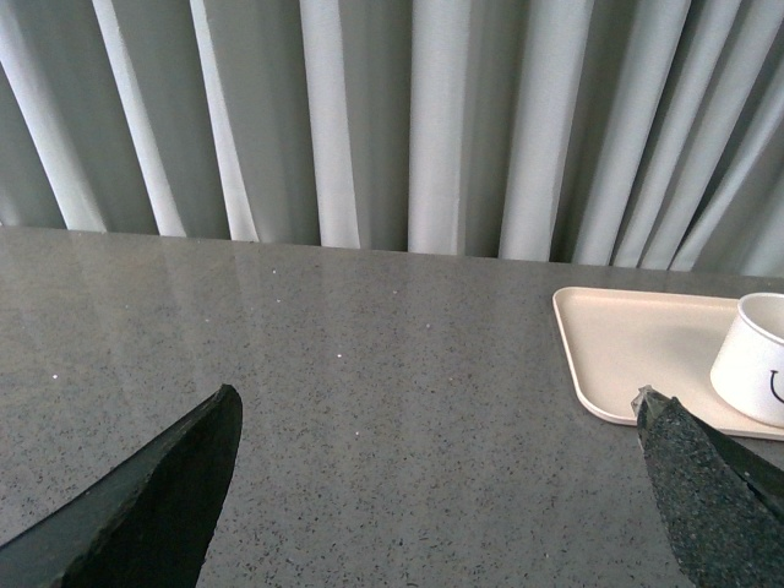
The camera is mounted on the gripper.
Camera distance of the mug?
[A] 19 cm
[B] 83 cm
[C] 40 cm
[C] 40 cm
lateral delta fingertips to the mug
[A] 29 cm to the left
[B] 29 cm to the right
[B] 29 cm to the right
